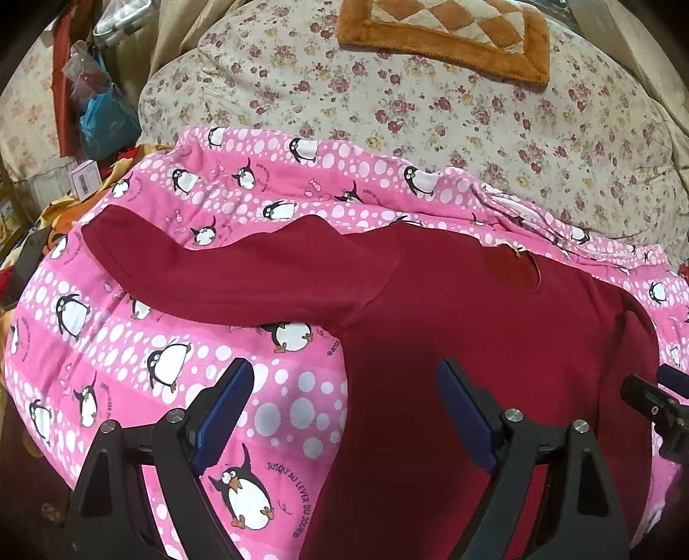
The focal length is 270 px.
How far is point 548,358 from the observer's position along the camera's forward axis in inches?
7.55

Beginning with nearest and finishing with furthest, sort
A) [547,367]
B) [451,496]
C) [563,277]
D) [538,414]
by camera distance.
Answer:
1. [451,496]
2. [538,414]
3. [547,367]
4. [563,277]

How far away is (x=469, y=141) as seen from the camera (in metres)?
0.358

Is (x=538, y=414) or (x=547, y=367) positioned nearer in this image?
(x=538, y=414)

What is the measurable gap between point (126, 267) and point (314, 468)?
0.310 metres

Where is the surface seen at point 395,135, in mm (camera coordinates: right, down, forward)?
(82, -249, 374)

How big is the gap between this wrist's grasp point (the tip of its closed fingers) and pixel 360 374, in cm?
5.7

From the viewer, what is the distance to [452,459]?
139mm

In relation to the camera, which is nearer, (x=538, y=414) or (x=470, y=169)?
(x=538, y=414)

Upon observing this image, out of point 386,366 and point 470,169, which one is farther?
point 470,169

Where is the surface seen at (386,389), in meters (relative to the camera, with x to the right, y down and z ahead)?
(0.029, 0.070, 0.173)

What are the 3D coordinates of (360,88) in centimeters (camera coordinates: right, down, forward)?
(2.7, -35.3, 36.9)

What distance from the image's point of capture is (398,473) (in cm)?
13.3

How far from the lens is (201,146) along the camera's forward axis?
0.408 m

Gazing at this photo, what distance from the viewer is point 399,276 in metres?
0.258

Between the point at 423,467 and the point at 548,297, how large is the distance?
0.255 m

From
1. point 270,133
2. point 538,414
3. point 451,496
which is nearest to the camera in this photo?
point 451,496

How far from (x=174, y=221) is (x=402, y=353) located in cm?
36.7

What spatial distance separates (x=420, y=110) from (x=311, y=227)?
29.2 cm

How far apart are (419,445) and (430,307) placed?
4.87 inches

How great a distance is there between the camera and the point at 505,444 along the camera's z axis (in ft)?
0.195

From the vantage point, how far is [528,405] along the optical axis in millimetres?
161

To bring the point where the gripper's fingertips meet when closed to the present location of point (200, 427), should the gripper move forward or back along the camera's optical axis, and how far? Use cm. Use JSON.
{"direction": "back", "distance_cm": 6.6}

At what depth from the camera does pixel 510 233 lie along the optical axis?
0.362 m

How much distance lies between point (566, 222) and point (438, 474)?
0.454m

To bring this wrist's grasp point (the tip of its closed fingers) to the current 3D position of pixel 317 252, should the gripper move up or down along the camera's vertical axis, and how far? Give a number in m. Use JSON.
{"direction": "up", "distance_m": 0.071}

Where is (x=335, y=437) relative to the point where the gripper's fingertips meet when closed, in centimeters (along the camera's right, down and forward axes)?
(-0.6, 6.5, 2.7)
